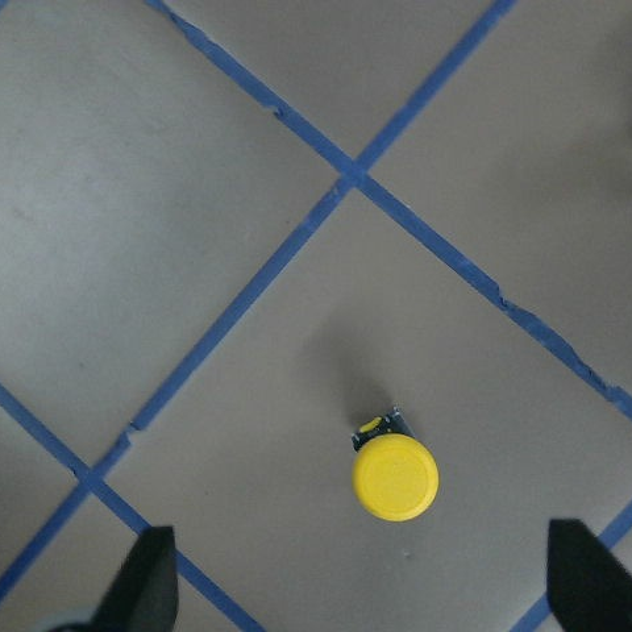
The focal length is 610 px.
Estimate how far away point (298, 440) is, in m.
0.357
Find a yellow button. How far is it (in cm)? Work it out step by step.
Pixel: (395, 470)
Opposite edges: (395, 433), (395, 520)
Size in the image = 520 - 433 = 87 px
Physical size ≈ 3.8 cm
Distance from the camera = focal length × physical size / size in the image = 610 × 3.8 / 87 = 26.6 cm
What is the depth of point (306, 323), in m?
0.355
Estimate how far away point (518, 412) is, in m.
0.342
